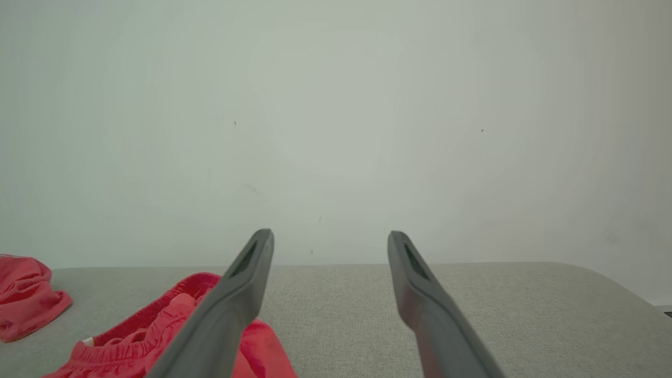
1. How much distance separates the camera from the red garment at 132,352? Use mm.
Approximately 213 millimetres.
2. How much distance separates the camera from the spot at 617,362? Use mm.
Approximately 248 millimetres.
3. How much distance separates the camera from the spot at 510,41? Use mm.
Approximately 570 millimetres.
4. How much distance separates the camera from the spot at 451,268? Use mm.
Approximately 428 millimetres.
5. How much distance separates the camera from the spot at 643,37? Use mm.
Approximately 544 millimetres.
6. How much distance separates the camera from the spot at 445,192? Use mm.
Approximately 662 millimetres.
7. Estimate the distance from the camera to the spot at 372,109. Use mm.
Approximately 626 millimetres.
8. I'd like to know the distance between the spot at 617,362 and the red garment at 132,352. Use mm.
Approximately 411 millimetres.
